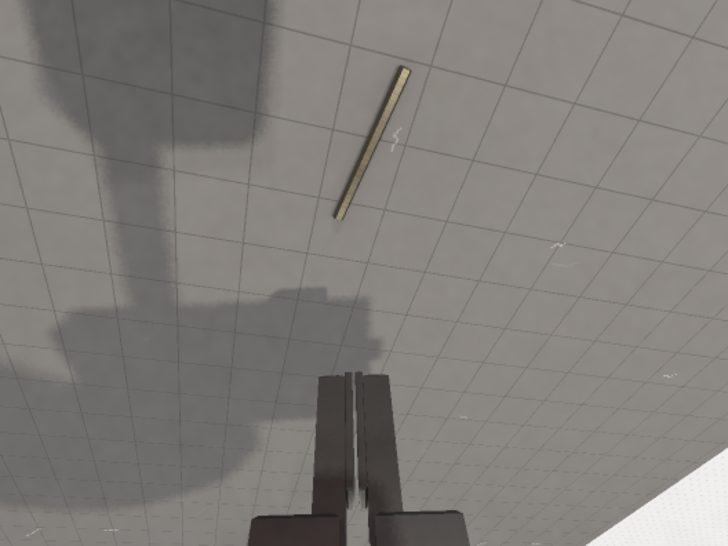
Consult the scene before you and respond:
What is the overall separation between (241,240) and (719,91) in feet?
0.520

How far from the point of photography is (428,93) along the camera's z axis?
0.411ft

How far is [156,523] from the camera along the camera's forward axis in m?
0.282

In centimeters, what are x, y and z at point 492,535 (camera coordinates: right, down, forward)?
(10.4, 21.2, 33.7)

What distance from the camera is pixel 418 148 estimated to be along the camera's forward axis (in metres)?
0.135

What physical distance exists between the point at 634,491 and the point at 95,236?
37.1cm

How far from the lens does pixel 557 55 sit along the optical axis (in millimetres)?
122

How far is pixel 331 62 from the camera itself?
11.8cm

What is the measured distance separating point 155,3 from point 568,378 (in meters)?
0.226

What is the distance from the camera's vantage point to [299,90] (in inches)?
4.78

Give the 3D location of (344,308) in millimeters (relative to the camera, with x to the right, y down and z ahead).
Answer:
(-9, 15, 174)

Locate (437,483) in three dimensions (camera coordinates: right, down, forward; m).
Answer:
(0.048, 0.139, 0.275)

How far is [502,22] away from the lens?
0.380 ft

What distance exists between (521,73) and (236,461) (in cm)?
23.6

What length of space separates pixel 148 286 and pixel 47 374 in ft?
0.251

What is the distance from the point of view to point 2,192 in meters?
0.132

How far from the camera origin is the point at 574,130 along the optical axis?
0.136 m
